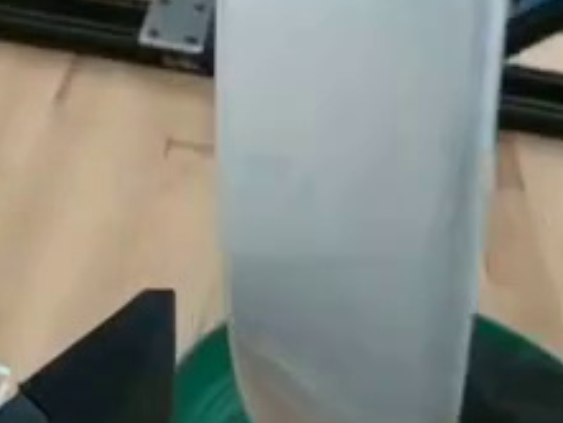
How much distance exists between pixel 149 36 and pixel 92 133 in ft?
0.372

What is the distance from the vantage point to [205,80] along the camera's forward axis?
0.653 metres

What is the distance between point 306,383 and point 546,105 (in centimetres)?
64.7

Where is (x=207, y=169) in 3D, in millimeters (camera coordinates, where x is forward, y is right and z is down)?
(571, -53, -29)

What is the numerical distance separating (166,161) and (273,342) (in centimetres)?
49.0

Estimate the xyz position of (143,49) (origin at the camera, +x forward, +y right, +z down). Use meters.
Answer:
(0.644, -0.110, -0.128)

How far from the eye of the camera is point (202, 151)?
0.584 m

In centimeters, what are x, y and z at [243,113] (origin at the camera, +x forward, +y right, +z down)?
(7.9, -0.4, -0.9)

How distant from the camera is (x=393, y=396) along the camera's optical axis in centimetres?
8.2

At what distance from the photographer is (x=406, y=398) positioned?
82mm

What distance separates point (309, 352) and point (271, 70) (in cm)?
2.8

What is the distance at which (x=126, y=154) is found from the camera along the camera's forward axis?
1.855 ft

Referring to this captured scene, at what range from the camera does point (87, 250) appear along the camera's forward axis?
0.490 metres

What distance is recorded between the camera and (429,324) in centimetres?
7.8

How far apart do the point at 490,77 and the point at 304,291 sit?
0.087 feet

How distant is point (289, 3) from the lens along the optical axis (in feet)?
0.242

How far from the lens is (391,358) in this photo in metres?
0.080
